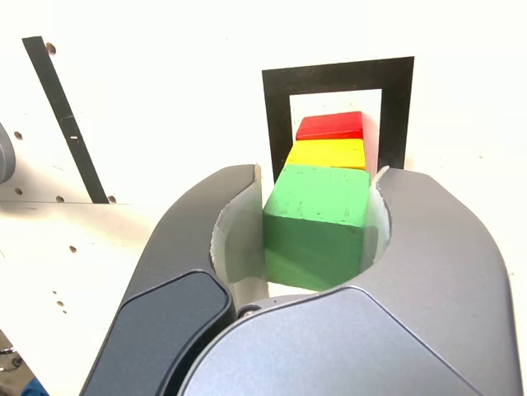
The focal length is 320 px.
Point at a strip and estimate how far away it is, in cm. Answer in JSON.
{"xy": [62, 115], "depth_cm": 27.9}
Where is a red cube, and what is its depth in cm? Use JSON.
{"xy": [331, 125], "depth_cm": 20.3}
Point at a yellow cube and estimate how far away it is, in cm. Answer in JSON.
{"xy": [325, 153], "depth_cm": 17.6}
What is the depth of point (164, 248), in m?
0.081
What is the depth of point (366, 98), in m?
0.216
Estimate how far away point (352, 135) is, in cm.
18.9
